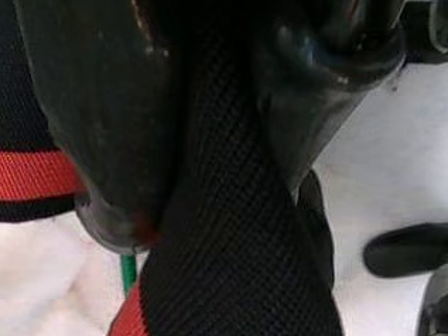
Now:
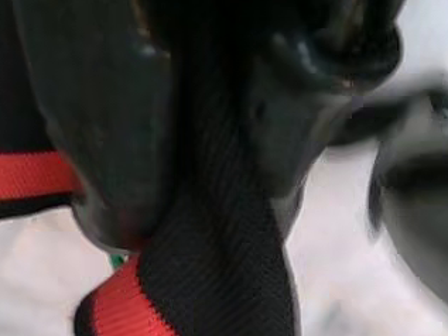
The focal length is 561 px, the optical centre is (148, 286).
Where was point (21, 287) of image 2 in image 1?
out of view
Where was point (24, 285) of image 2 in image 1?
out of view
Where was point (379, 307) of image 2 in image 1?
out of view
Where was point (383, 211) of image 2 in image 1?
out of view
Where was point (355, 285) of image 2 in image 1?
out of view
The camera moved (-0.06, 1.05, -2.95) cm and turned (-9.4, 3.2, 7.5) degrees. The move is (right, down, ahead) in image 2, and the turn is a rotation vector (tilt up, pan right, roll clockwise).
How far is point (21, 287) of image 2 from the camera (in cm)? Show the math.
In image 1: out of view, so can't triangulate
Depth by eye ≈ 102.5 cm
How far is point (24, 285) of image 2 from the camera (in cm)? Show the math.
In image 1: out of view, so can't triangulate
Depth by eye ≈ 102.2 cm
